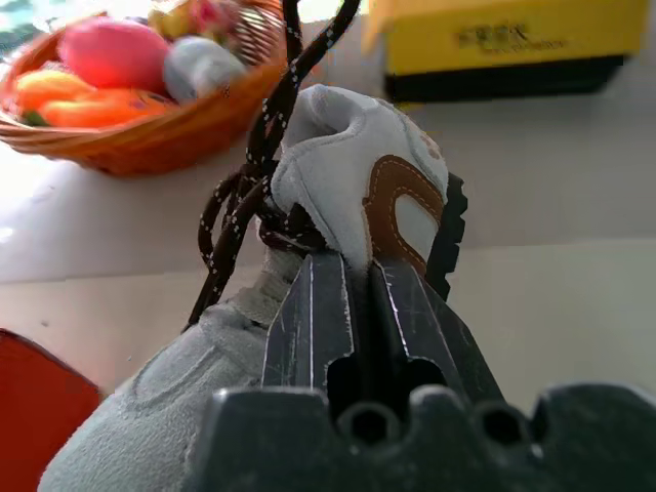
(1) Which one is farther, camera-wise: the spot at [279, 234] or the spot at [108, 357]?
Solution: the spot at [108, 357]
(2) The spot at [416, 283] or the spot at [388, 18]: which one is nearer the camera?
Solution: the spot at [416, 283]
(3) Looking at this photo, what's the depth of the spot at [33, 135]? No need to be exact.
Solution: approximately 11 inches
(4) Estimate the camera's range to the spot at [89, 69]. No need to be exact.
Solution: approximately 12 inches
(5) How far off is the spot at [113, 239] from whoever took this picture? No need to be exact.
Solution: approximately 11 inches
